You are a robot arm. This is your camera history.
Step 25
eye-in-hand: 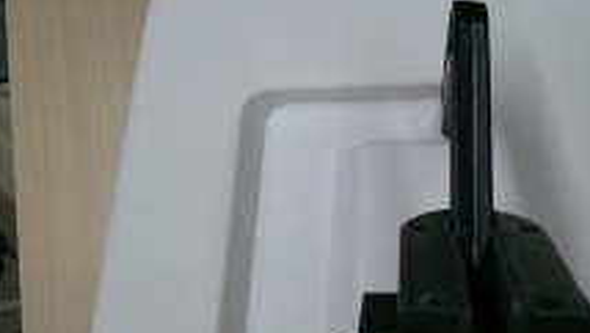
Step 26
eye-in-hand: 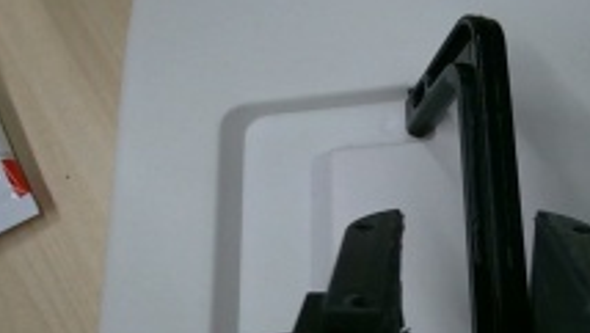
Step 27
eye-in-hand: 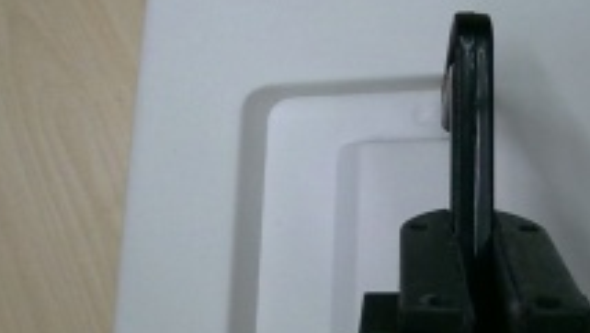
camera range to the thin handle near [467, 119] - 3.9 inches
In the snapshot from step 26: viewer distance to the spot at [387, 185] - 6.2 inches
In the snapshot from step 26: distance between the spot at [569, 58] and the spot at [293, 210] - 3.3 inches
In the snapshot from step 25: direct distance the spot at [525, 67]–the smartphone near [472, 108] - 3.1 inches
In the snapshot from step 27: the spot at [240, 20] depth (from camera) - 9.2 inches
